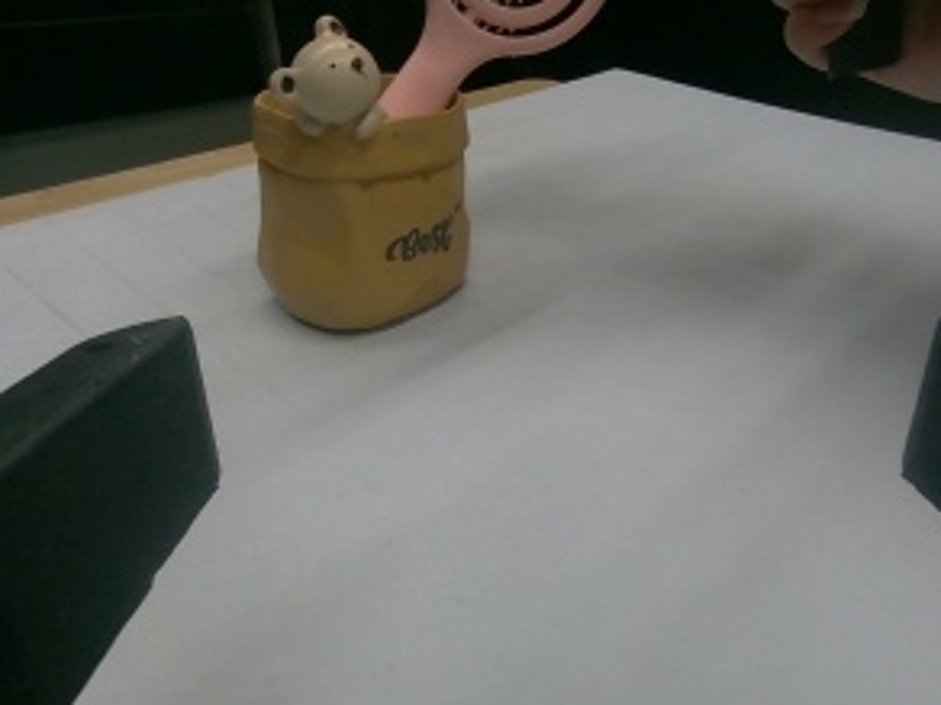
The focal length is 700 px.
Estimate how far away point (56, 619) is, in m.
0.060
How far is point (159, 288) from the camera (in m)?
0.293
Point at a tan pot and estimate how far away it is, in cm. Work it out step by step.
Position in the image: (362, 201)
Endpoints: (262, 210), (465, 210)
Size in pixels = 465 - 262 = 203 px
Physical size ≈ 7.5 cm
Distance from the camera = focal length · physical size / size in pixels = 700 · 7.5 / 203 = 25.9 cm
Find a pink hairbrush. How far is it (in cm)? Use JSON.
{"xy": [475, 43], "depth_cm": 26.0}
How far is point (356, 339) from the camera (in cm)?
26.6
